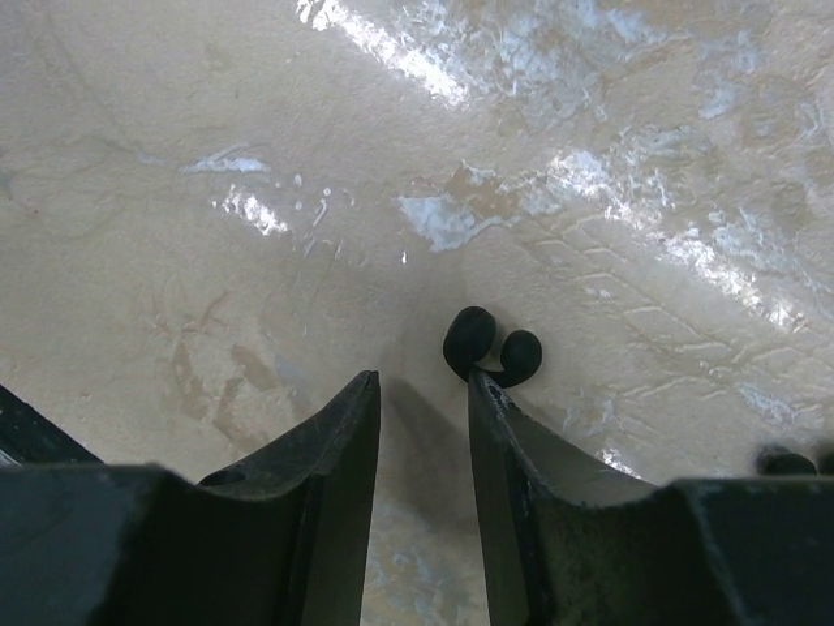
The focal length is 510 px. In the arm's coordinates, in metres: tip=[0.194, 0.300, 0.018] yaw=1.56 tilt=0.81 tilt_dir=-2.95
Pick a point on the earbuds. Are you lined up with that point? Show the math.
Earbuds: pixel (484, 348)
Where the gripper would land if lowered vertically: (428, 377)
Gap right in the image ≈ 0.017 m
Gap up in the image ≈ 0.009 m
Image right, in the arm's axes = (cos(yaw), sin(yaw)) = (cos(1.56), sin(1.56)) = (0.011, 1.000)
Image up, in the arm's axes = (-sin(yaw), cos(yaw)) = (-1.000, 0.011)
Move = gap right × image right + gap up × image up = 0.017 × (0.011, 1.000) + 0.009 × (-1.000, 0.011) = (-0.009, 0.017) m
New position = tip + move = (0.194, 0.300) + (-0.009, 0.017) = (0.185, 0.317) m
Length of the move = √((-0.009)² + 0.017²) = 0.019 m
Lined up (within 0.02 m)? 0.019 < 0.02, so yes
